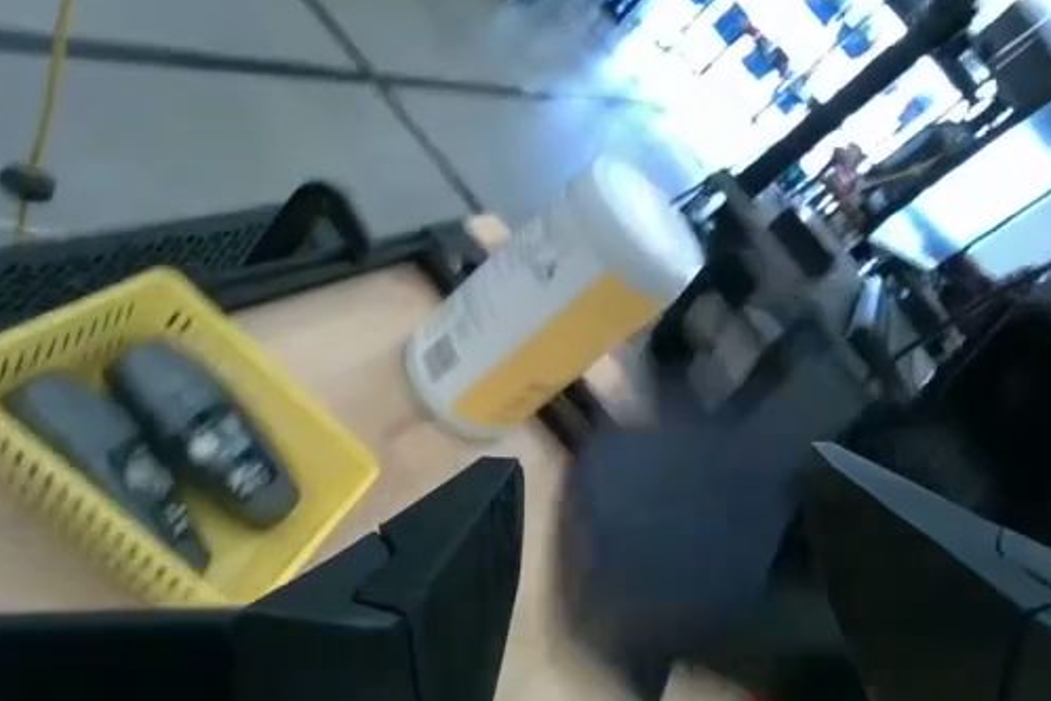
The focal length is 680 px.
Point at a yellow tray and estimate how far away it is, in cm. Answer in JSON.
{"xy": [150, 308], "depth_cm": 33.9}
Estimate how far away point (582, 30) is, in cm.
518.3
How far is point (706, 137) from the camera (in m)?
4.692
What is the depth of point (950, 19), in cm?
94.9
